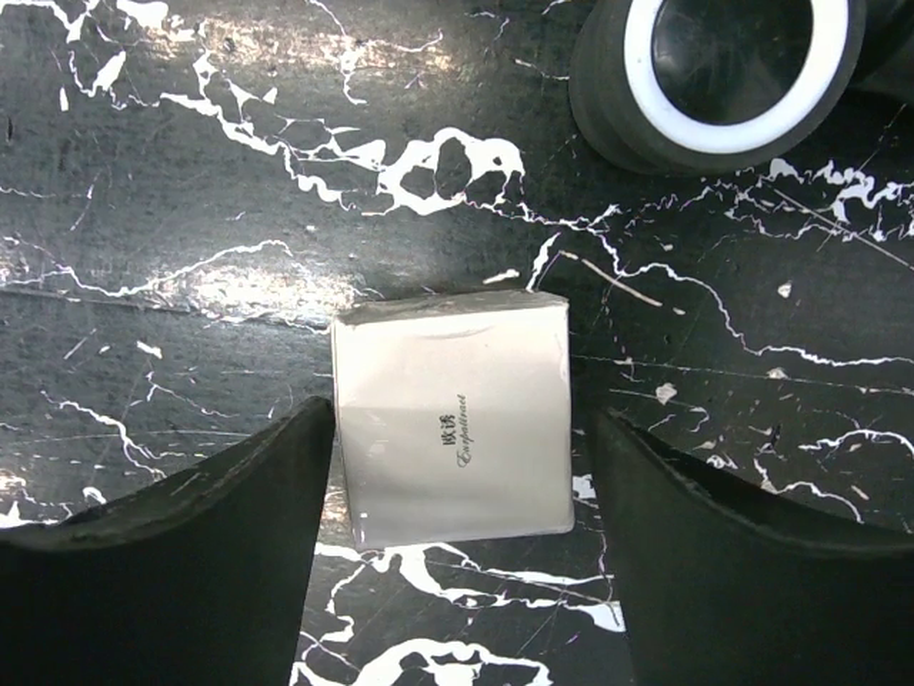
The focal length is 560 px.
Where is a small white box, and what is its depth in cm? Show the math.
Location: (454, 396)
Edges: (339, 427), (569, 409)
Span in the image = sqrt((569 - 339)^2 + (427 - 409)^2) = 231 px
Actual span: about 5.4 cm
Distance from the camera = focal length * actual span / span in the image = 560 * 5.4 / 231 = 13.1 cm
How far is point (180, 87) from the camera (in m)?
0.164
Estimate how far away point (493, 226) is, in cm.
17.1
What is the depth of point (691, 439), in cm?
18.3
